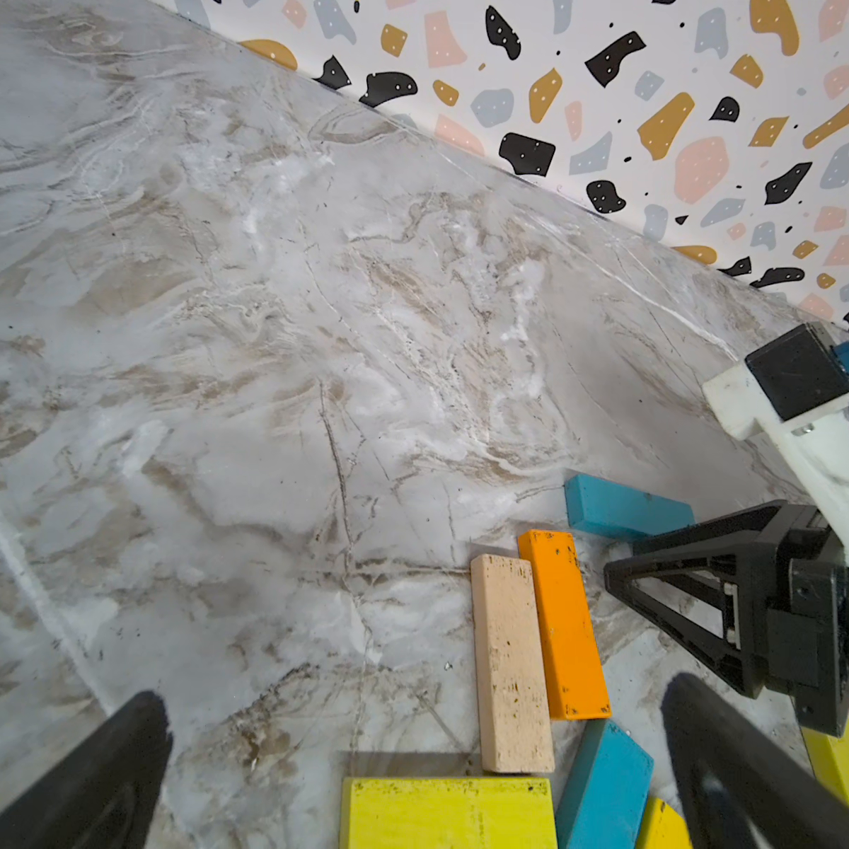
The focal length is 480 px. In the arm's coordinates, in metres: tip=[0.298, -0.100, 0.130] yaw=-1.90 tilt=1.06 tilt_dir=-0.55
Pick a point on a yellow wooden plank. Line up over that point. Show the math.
Yellow wooden plank: pixel (394, 811)
Spot straight below the gripper: (288, 734)
Gap right in the image ≈ 0.040 m
Gap up in the image ≈ -0.023 m
Image right, in the arm's axes = (cos(yaw), sin(yaw)) = (cos(-1.90), sin(-1.90)) = (-0.323, -0.946)
Image up, in the arm's axes = (-sin(yaw), cos(yaw)) = (0.946, -0.323)
Move = gap right * image right + gap up * image up = 0.040 * (-0.323, -0.946) + (-0.023) * (0.946, -0.323) = (-0.035, -0.030) m
Target = tip + move = (0.298, -0.100) + (-0.035, -0.030) = (0.263, -0.130) m
Distance to move = sqrt((-0.035)^2 + (-0.030)^2) = 0.046 m
Lined up before moving (within 0.02 m)? 0.046 >= 0.02, so no
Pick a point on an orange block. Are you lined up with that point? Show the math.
Orange block: pixel (578, 694)
Spot straight below the gripper: (288, 734)
Gap right in the image ≈ 0.134 m
Gap up in the image ≈ 0.016 m
Image right, in the arm's axes = (cos(yaw), sin(yaw)) = (cos(-1.90), sin(-1.90)) = (-0.323, -0.946)
Image up, in the arm's axes = (-sin(yaw), cos(yaw)) = (0.946, -0.323)
Move = gap right * image right + gap up * image up = 0.134 * (-0.323, -0.946) + 0.016 * (0.946, -0.323) = (-0.028, -0.132) m
Target = tip + move = (0.298, -0.100) + (-0.028, -0.132) = (0.270, -0.232) m
Distance to move = sqrt((-0.028)^2 + (-0.132)^2) = 0.135 m
Lined up (within 0.02 m)? 0.135 >= 0.02, so no
